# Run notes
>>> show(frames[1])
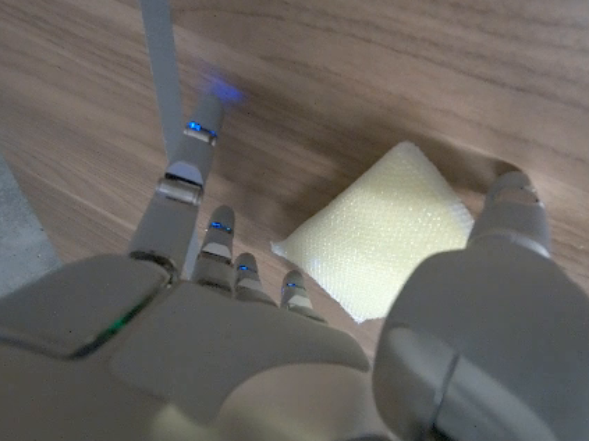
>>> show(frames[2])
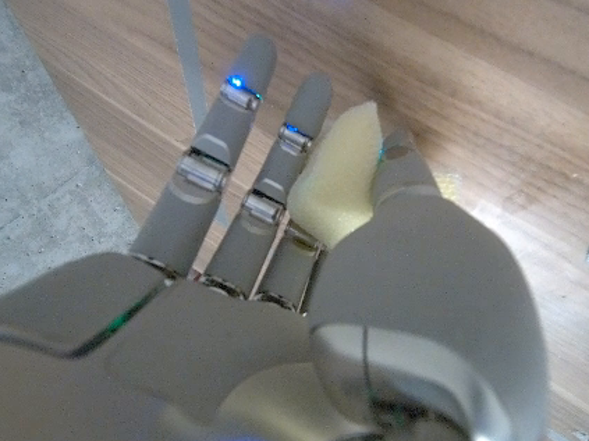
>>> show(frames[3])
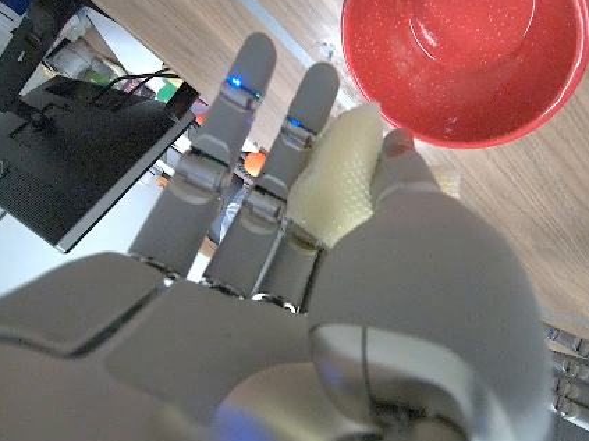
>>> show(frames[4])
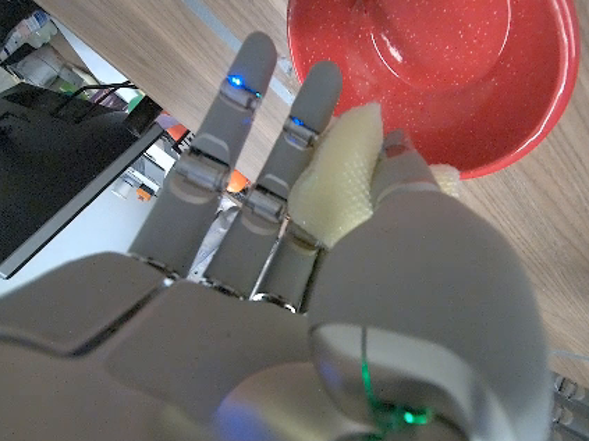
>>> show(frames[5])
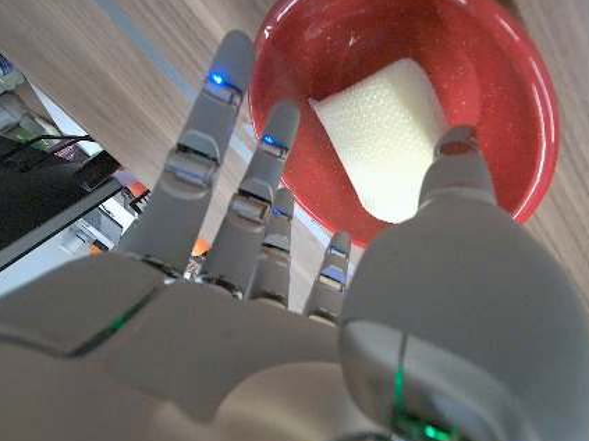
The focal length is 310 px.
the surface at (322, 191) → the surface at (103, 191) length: 572 mm
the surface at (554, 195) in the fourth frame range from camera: 243 mm
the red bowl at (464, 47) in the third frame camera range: 241 mm
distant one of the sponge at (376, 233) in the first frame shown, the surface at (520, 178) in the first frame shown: the sponge at (376, 233) in the first frame shown
